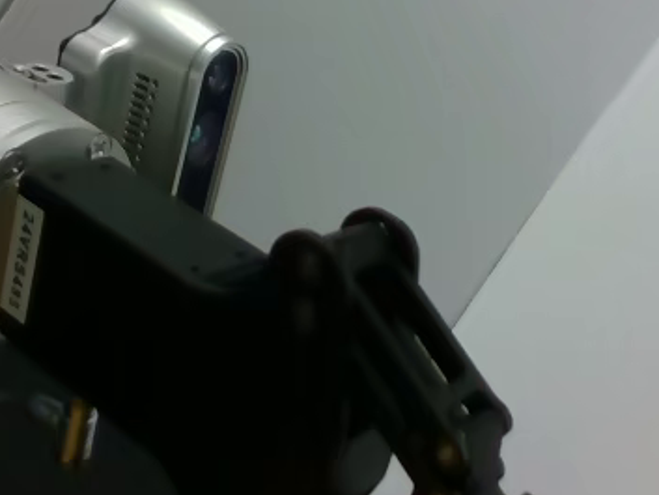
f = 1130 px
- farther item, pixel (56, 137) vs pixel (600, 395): pixel (600, 395)
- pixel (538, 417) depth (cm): 71.0
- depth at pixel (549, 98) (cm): 77.2
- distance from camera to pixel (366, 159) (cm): 73.4
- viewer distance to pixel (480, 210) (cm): 78.6
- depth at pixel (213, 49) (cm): 32.2
